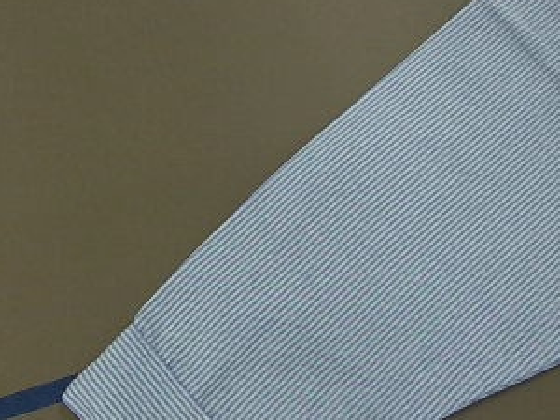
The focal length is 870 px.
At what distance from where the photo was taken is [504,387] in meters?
0.40

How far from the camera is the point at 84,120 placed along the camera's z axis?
0.41 metres

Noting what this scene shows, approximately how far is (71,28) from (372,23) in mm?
150

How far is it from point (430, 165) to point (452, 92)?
0.04 meters

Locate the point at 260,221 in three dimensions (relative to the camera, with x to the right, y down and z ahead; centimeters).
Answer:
(-0.9, 0.5, 40.9)

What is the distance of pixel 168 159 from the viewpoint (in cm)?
41.3

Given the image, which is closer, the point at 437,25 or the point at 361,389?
the point at 361,389

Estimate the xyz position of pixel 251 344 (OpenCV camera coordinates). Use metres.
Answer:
(-0.013, 0.060, 0.396)

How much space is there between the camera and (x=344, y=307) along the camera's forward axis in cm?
40.3

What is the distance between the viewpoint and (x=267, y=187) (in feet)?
1.36

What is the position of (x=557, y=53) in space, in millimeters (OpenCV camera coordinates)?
(140, -79, 438)

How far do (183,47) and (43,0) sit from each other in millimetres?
74

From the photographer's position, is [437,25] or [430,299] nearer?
[430,299]

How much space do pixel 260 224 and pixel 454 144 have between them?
4.06 inches

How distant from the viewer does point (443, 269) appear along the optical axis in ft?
1.35

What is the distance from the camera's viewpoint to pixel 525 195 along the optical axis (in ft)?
1.39

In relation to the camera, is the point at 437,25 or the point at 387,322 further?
the point at 437,25

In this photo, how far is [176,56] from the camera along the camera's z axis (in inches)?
16.69

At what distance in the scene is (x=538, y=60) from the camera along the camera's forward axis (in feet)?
1.43

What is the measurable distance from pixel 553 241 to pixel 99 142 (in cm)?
22.2

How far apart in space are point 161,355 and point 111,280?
0.04 m
